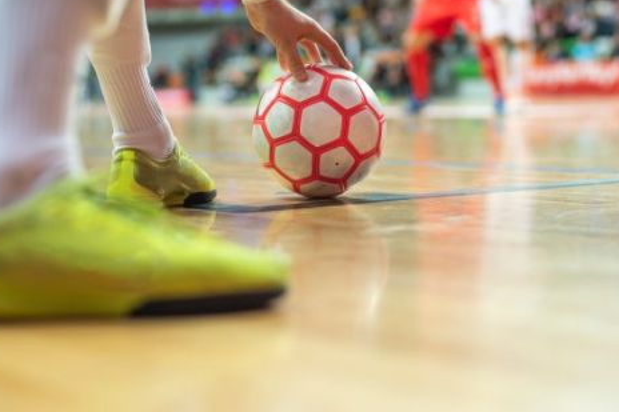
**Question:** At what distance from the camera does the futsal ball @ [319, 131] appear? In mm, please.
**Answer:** It's 2614 mm away.

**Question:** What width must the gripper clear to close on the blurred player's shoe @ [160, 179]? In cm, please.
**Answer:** Best guess: 9.0 cm.

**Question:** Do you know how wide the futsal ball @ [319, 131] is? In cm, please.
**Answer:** Something like 20.0 cm.

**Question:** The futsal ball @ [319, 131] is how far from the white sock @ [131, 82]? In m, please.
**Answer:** roughly 0.308 m

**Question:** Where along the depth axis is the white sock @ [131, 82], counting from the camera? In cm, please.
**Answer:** 249.2 cm or so.

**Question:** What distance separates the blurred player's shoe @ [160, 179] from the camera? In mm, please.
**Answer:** Estimated at 2518 mm.

